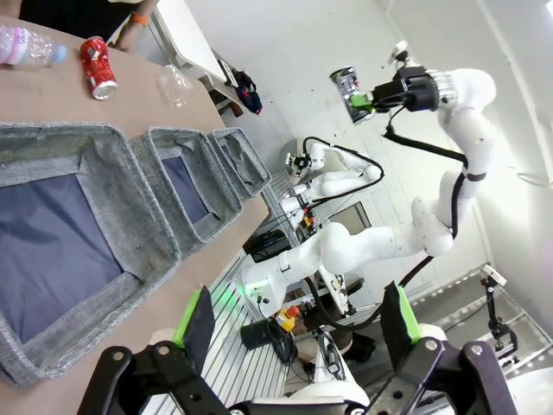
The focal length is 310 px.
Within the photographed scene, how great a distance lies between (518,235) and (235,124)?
11.350ft

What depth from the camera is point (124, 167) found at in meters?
0.400

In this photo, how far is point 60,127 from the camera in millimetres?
285

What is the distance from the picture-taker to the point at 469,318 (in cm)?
299.4

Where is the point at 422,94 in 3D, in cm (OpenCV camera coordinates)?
(28.2, -23.2, 54.0)

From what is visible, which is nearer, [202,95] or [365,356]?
[202,95]

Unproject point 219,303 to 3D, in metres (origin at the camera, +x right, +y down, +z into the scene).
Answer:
(-0.169, 0.260, 0.861)

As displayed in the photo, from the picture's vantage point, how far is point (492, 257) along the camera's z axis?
335.9cm

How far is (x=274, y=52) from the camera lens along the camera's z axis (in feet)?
11.231

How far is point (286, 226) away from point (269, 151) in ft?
6.180

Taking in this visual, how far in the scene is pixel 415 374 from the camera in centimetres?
8.2

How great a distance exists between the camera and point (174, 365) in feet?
0.302

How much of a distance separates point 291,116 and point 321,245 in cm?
290.0

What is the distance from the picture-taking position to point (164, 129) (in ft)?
1.739

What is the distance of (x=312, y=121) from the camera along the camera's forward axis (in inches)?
141.43

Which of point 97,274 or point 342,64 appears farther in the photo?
point 342,64

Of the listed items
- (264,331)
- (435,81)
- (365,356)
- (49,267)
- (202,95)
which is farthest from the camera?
(365,356)

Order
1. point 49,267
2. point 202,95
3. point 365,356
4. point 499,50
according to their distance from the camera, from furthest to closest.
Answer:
point 365,356, point 499,50, point 202,95, point 49,267

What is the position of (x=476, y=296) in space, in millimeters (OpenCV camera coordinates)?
(2430, 1023, 3234)

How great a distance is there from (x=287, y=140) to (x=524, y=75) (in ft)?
8.879

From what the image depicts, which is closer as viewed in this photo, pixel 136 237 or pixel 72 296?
pixel 72 296

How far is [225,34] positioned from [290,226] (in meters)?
2.474

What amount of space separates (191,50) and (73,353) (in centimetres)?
136.1
